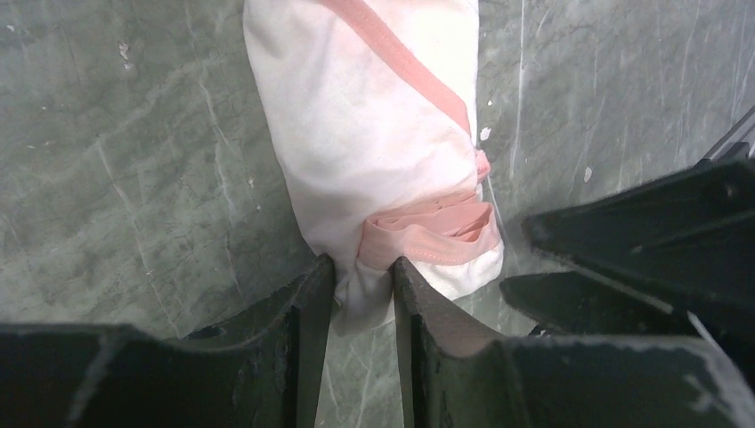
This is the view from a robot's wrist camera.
With 0.73 inches more along my pointing direction, would I still be short of the garment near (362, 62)? Return a boolean. True
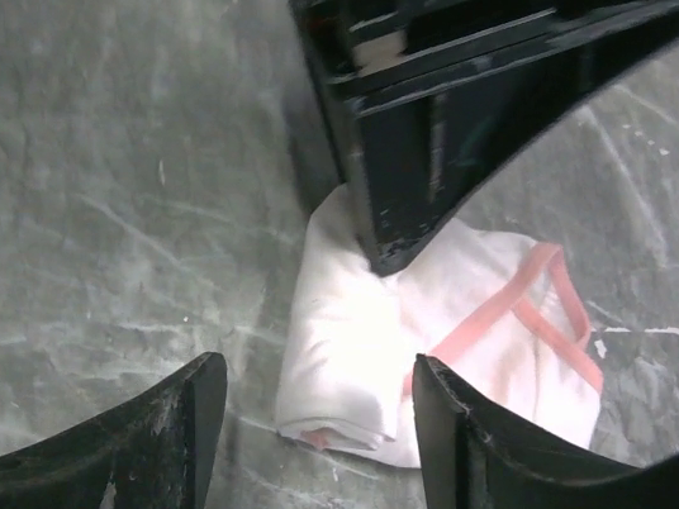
With 1.2 inches more along my pointing direction, would I still be short of the cloth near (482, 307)? Return a boolean. True
